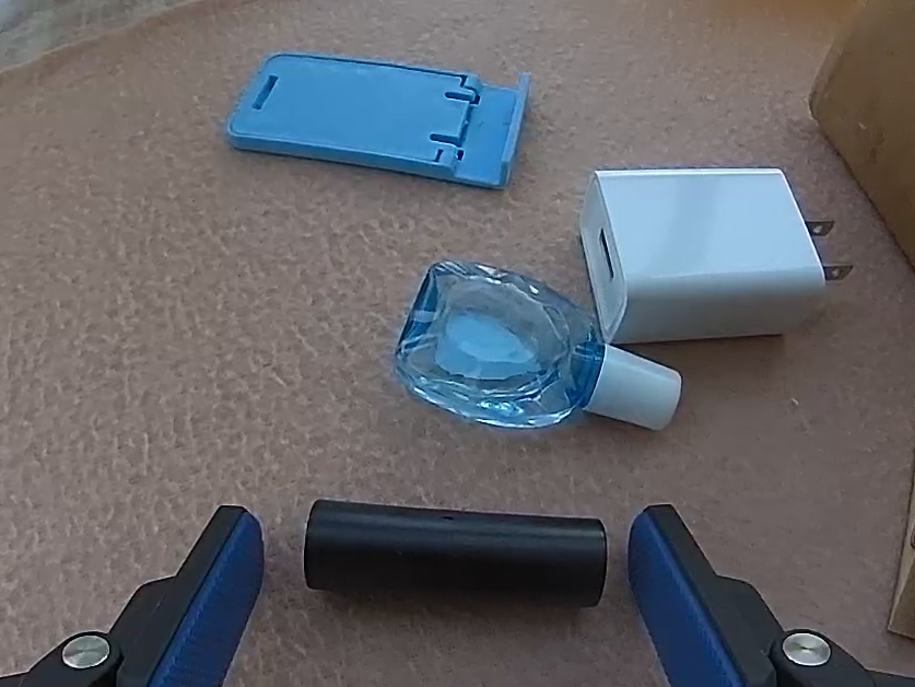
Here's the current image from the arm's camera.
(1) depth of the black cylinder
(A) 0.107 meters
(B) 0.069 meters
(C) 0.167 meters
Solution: A
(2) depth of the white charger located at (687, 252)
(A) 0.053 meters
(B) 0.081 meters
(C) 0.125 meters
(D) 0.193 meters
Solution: C
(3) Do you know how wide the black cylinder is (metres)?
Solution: 0.014 meters
